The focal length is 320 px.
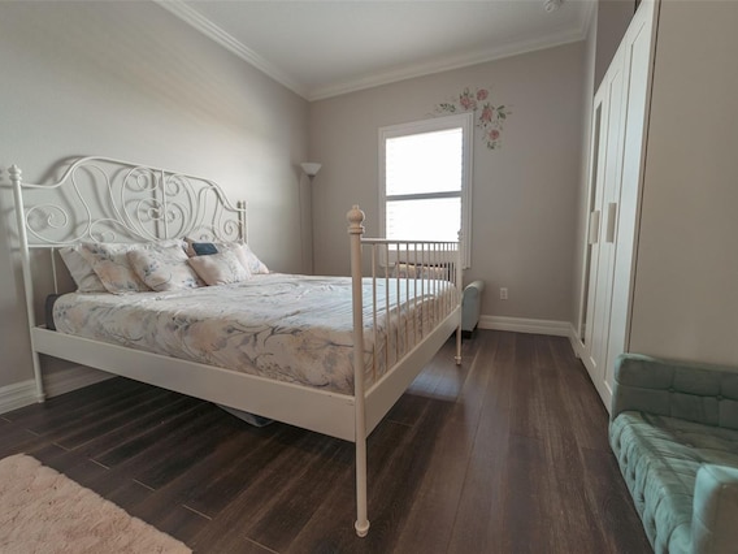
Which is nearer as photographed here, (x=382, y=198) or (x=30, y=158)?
(x=30, y=158)

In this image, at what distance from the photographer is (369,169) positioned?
12.4 ft

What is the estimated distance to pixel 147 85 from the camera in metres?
2.39

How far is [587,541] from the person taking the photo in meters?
0.99

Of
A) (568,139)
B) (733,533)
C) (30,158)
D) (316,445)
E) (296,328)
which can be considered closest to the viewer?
(733,533)

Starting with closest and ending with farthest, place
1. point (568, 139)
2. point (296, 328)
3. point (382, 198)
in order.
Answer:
point (296, 328) → point (568, 139) → point (382, 198)

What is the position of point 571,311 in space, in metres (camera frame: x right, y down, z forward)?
(1.91, 0.32, 2.99)

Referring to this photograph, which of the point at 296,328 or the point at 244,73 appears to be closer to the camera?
the point at 296,328

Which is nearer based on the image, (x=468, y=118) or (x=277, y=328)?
(x=277, y=328)

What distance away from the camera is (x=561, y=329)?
10.0 ft

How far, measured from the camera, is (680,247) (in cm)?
125

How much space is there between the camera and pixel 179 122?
2617 millimetres

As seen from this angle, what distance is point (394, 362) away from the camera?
128 centimetres

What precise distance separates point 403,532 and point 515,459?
24.4 inches

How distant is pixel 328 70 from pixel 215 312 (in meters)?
3.21

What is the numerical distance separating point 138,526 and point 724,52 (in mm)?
2624

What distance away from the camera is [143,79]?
236cm

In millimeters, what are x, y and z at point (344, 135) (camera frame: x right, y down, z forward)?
(-289, -1702, 3857)

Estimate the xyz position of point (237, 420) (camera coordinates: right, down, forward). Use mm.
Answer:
(-701, 763, 1707)

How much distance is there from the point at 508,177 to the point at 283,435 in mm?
2979

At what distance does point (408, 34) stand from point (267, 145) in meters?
1.76

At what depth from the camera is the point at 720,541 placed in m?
0.63

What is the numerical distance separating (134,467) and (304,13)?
3.21 meters
